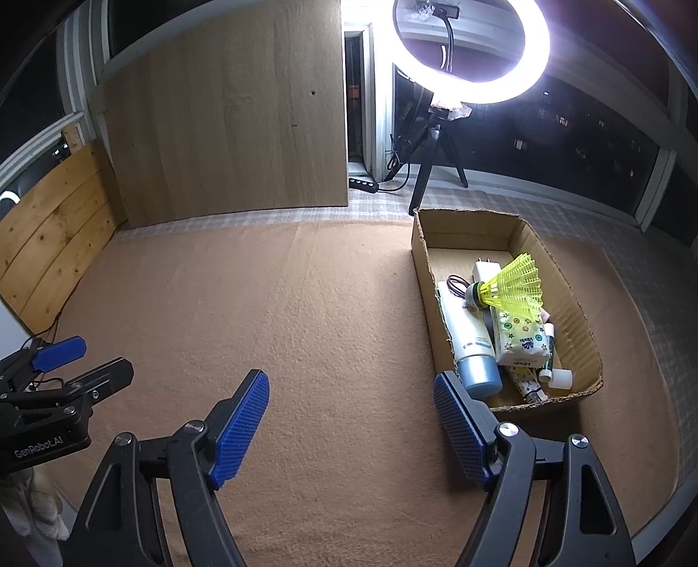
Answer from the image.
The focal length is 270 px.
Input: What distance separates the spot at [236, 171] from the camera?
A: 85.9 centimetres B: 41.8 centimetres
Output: B
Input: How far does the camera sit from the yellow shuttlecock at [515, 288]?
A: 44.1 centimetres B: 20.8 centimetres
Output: B
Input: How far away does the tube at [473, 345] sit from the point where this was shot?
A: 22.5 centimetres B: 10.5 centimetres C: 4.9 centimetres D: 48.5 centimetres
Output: A
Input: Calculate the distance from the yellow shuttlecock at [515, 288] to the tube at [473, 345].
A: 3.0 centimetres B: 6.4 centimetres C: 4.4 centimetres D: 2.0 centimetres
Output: B
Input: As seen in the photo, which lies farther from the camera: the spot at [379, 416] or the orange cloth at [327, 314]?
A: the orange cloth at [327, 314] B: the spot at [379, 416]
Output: A
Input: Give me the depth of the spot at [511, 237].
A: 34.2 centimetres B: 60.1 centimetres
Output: A
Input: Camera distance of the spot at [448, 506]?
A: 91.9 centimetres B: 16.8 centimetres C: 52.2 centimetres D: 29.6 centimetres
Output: B
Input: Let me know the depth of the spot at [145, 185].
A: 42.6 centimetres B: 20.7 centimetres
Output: A
